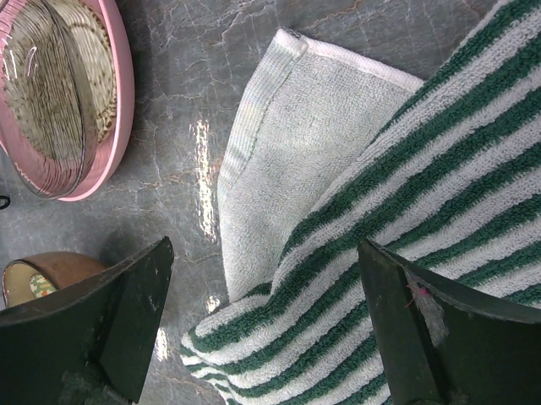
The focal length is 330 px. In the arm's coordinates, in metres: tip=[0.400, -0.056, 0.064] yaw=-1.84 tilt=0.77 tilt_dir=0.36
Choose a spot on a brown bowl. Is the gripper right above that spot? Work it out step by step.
Brown bowl: pixel (44, 272)
Where the gripper would land: (292, 230)
Error right in the image ≈ -0.190 m
Error up in the image ≈ -0.057 m
Image right, in the arm's axes = (cos(yaw), sin(yaw)) = (cos(-1.84), sin(-1.84)) = (-0.266, -0.964)
Image up, in the arm's axes = (-sin(yaw), cos(yaw)) = (0.964, -0.266)
Move = error right × image right + error up × image up = -0.190 × (-0.266, -0.964) + (-0.057) × (0.964, -0.266) = (-0.004, 0.198) m
New position = tip + move = (0.400, -0.056) + (-0.004, 0.198) = (0.396, 0.142) m
Distance to move = √((-0.004)² + 0.198²) = 0.198 m
Lined up (within 0.02 m)? 0.198 ≥ 0.02, so no
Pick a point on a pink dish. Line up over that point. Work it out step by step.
Pink dish: pixel (124, 93)
Where the gripper would land: (292, 230)
Error right in the image ≈ -0.116 m
Error up in the image ≈ 0.072 m
Image right, in the arm's axes = (cos(yaw), sin(yaw)) = (cos(-1.84), sin(-1.84)) = (-0.266, -0.964)
Image up, in the arm's axes = (-sin(yaw), cos(yaw)) = (0.964, -0.266)
Move = error right × image right + error up × image up = -0.116 × (-0.266, -0.964) + 0.072 × (0.964, -0.266) = (0.100, 0.093) m
New position = tip + move = (0.400, -0.056) + (0.100, 0.093) = (0.500, 0.037) m
Distance to move = √(0.100² + 0.093²) = 0.137 m
Already lined up (within 0.02 m)? 0.137 ≥ 0.02, so no
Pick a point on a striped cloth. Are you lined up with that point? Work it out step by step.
Striped cloth: pixel (407, 211)
Where the gripper would land: (292, 230)
Error right in the image ≈ 0.055 m
Error up in the image ≈ 0.018 m
Image right, in the arm's axes = (cos(yaw), sin(yaw)) = (cos(-1.84), sin(-1.84)) = (-0.266, -0.964)
Image up, in the arm's axes = (-sin(yaw), cos(yaw)) = (0.964, -0.266)
Move = error right × image right + error up × image up = 0.055 × (-0.266, -0.964) + 0.018 × (0.964, -0.266) = (0.003, -0.058) m
New position = tip + move = (0.400, -0.056) + (0.003, -0.058) = (0.403, -0.114) m
Distance to move = √(0.003² + (-0.058)²) = 0.058 m
Lined up (within 0.02 m)? 0.058 ≥ 0.02, so no
